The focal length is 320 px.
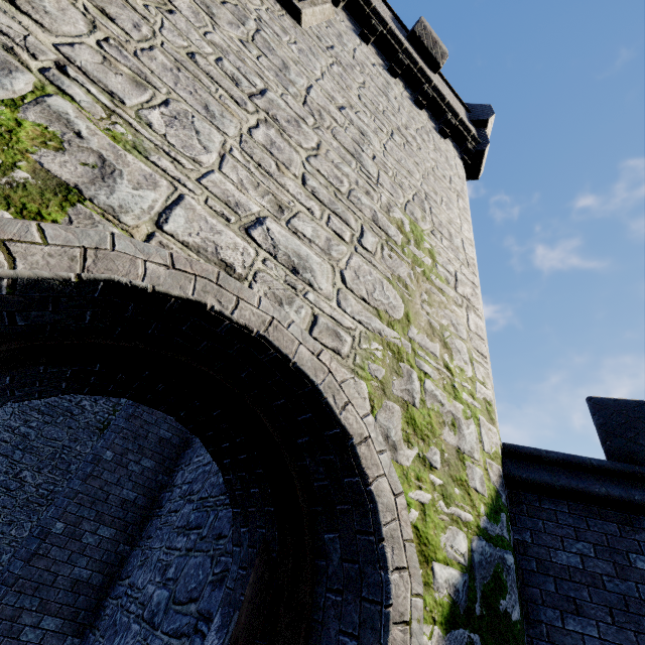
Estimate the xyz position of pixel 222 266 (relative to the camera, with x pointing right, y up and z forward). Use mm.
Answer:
(-692, 386, 2227)

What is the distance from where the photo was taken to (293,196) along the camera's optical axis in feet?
10.3

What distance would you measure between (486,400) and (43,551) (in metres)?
8.62

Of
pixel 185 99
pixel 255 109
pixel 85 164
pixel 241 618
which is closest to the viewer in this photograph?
pixel 85 164

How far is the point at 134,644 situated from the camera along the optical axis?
14.4ft

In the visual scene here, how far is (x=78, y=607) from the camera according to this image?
631cm

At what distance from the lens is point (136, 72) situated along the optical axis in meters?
2.52

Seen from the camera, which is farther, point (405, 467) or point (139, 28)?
point (139, 28)

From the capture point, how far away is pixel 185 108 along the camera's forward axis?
106 inches

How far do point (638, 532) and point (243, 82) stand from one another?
20.1 feet

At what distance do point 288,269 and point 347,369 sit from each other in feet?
3.07

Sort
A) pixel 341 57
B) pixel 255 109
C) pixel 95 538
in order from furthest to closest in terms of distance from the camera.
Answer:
pixel 95 538 > pixel 341 57 > pixel 255 109

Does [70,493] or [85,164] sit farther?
[70,493]

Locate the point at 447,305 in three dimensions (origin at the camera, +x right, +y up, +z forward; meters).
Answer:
(1.67, 0.22, 4.28)

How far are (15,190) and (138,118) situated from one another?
110 cm

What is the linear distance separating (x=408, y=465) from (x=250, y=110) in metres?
3.67

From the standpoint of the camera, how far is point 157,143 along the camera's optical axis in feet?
7.67

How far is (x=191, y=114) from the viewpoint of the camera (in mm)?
2711

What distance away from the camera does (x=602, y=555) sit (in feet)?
10.2

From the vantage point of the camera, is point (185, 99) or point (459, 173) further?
point (459, 173)

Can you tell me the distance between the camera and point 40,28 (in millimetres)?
2131

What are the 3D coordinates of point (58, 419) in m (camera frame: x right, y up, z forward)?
(-12.46, -4.60, 15.24)

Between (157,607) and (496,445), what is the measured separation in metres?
5.06
